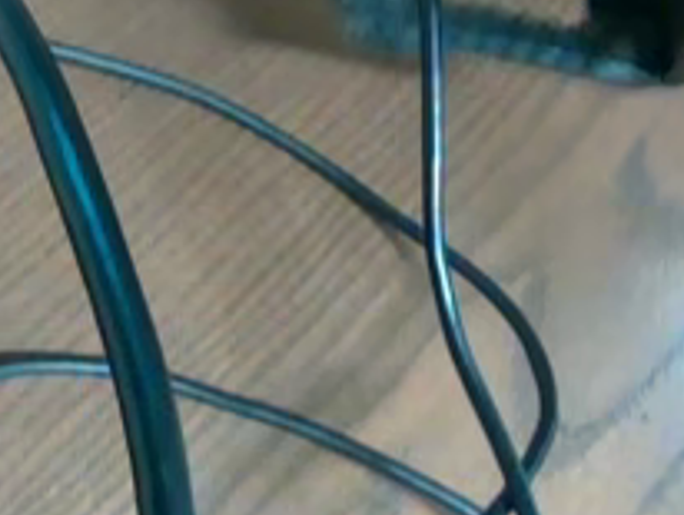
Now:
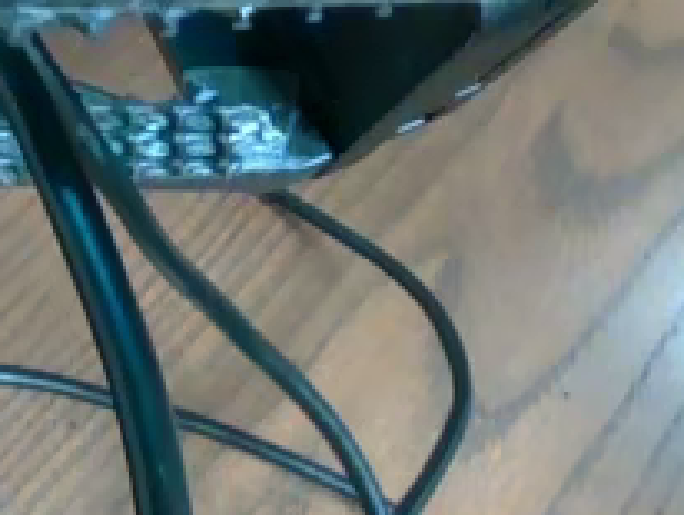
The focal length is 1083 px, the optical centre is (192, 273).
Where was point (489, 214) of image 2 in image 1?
[575, 237]
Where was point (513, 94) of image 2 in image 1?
[600, 124]
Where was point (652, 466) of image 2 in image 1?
out of view
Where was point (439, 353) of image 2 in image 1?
[526, 370]
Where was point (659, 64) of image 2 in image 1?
out of view
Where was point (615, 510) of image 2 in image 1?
out of view
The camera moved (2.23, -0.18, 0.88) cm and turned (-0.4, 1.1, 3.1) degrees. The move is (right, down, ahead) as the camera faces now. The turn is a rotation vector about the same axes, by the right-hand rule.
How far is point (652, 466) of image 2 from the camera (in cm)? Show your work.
In image 1: out of view, so can't triangulate
Depth by eye: about 32.2 cm
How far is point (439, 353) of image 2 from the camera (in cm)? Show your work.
In image 1: (526, 370)
Lens distortion: small
Corrected for the turn = (526, 370) rotated by (0.4, -1.1, -3.1) degrees = (508, 344)
Shift in x = 508 - 439 = 69 px
Pixels from centre = 508 - 192 = 316 px
Depth = (focal length * move right - pixels from centre * move ahead) / shift = (1083 * 2.23 - 316 * 0.88) / 69 = (2415.09 - 278.08) / 69 = 2137.01 / 69 = 31.0 cm
